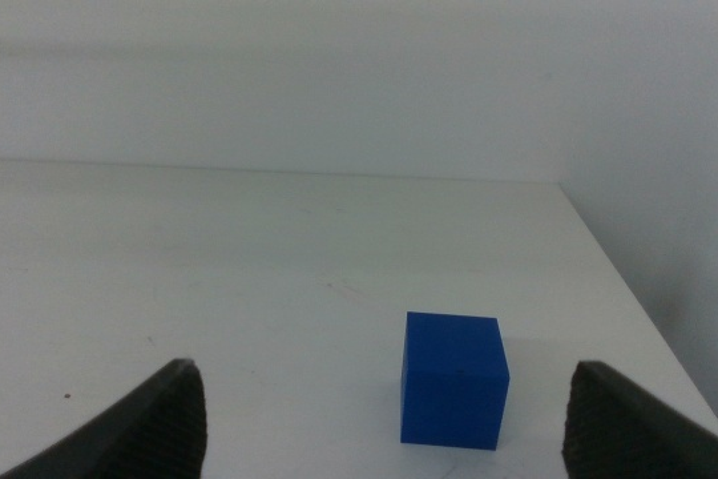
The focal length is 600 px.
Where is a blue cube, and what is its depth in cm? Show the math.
Position in the image: (455, 379)
Opposite edges: (450, 446), (459, 316)
Apparent size = sqrt((459 - 450)**2 + (446 - 316)**2) = 130 px
Actual size ~ 6.7 cm
Depth = focal length * actual size / apparent size = 600 * 6.7 / 130 = 30.9 cm
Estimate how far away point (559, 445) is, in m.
0.318
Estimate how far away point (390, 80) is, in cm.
60.5
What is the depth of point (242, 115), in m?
0.624
